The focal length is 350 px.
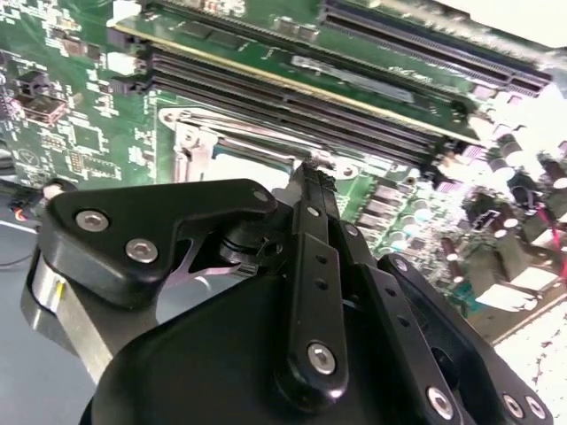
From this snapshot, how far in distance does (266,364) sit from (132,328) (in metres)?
0.027

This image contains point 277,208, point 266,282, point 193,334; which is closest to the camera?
point 193,334

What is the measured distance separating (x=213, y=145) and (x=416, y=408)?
144 mm

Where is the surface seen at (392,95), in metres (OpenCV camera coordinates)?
(0.041, -0.043, 0.131)

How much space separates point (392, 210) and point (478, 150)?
58 millimetres

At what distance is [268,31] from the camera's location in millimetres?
140

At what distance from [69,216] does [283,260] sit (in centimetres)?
5.3

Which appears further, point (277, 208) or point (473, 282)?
point (473, 282)

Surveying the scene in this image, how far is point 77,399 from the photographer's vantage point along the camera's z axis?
187 mm

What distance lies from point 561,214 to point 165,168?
20.2 centimetres

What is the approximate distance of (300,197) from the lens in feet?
0.436

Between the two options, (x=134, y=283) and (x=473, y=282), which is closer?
(x=134, y=283)

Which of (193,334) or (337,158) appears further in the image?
(337,158)

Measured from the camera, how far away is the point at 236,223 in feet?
0.340

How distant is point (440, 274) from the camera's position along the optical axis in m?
0.223

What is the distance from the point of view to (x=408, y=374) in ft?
0.219

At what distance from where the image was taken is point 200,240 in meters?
0.097

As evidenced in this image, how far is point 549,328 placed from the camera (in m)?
0.173

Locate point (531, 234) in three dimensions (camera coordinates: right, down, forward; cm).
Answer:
(12.7, 1.2, 17.7)

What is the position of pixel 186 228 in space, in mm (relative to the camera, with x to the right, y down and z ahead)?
(-24, 5, 89)

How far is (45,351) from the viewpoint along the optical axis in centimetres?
19.7

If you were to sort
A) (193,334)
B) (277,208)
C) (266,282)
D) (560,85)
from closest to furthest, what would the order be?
(193,334)
(266,282)
(277,208)
(560,85)

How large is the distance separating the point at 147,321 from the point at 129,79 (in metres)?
0.116
